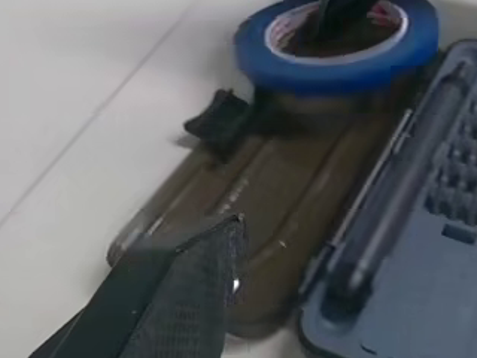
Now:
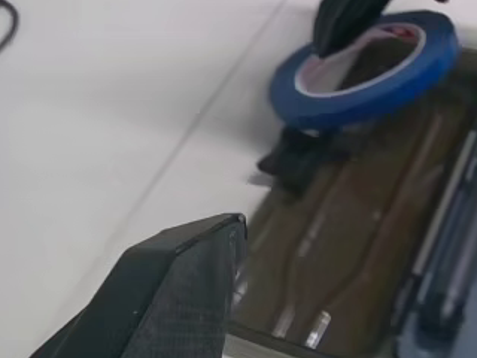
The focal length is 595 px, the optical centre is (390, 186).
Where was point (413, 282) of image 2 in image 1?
[326, 252]
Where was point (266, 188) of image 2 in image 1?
[190, 150]
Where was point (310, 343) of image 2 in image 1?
hidden
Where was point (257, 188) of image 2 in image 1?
[181, 149]
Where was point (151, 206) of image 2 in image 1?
[65, 160]
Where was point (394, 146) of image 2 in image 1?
[326, 117]
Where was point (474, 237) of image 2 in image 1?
[395, 212]
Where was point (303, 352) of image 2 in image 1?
hidden
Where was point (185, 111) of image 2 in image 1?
[114, 65]
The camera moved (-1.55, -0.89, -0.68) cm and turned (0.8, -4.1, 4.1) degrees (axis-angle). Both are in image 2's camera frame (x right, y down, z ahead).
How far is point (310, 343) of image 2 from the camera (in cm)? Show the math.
Match in image 1: hidden, so can't triangulate
Depth ≈ 24.4 cm
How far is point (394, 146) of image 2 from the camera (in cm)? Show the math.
Match in image 1: (326, 117)
Lens distortion: small
With the camera's turn undone = (326, 117) rotated by (-0.8, 4.1, -4.1) degrees = (364, 129)
Disparity in x = 364 − 394 = -30 px
Pixels from centre = 364 − 390 = -26 px
Depth = (focal length × move right − pixels from centre × move ahead) ÷ disparity = (595 × (-1.55) − (-26) × (-0.68)) ÷ (-30) = (-922.25 − 17.68) ÷ (-30) = -939.93 ÷ (-30) = 31.3 cm
